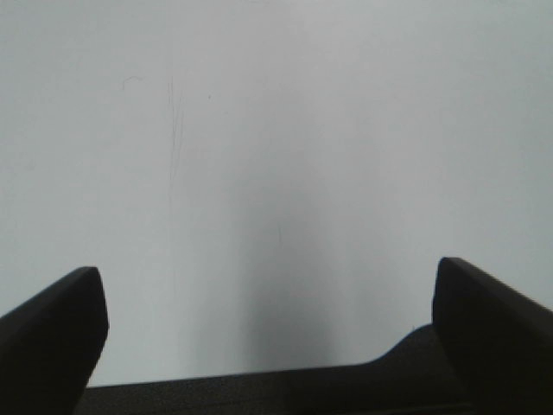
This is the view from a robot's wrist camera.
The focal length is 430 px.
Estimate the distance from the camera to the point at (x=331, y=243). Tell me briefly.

336 mm from the camera.

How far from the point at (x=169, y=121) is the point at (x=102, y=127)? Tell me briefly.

It's about 55 mm.

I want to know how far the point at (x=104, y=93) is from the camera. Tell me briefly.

It's roughly 364 mm from the lens.

